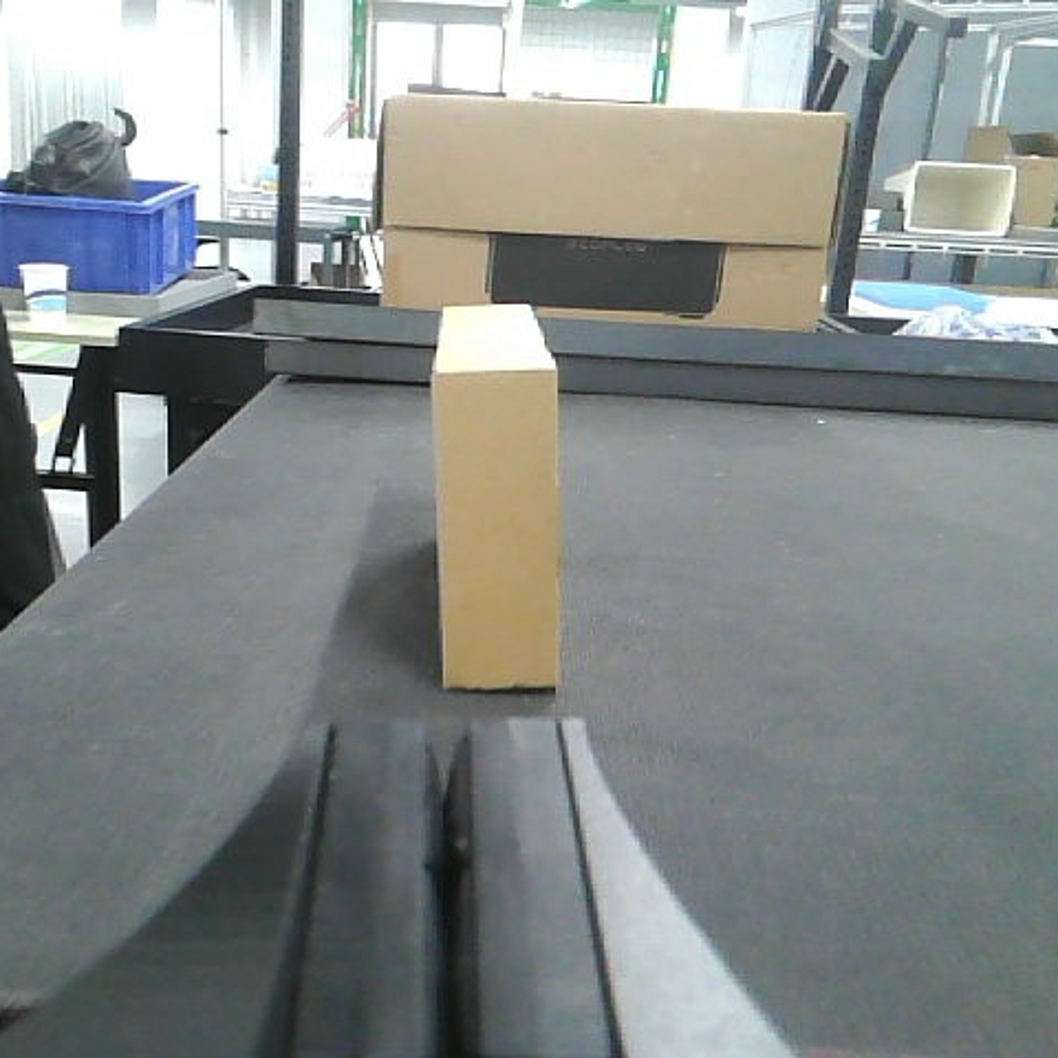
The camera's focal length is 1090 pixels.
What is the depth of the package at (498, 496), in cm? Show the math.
True span ≈ 5.4 cm
Edge pixels: (437, 499), (558, 495)
Span in the image = √((558 - 437)² + (499 - 495)²) = 121 px
Distance = focal length × true span / span in the image = 1090 × 5.4 / 121 = 48.6 cm
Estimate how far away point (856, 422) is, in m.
1.072
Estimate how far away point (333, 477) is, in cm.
82.0
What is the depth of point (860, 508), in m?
0.807
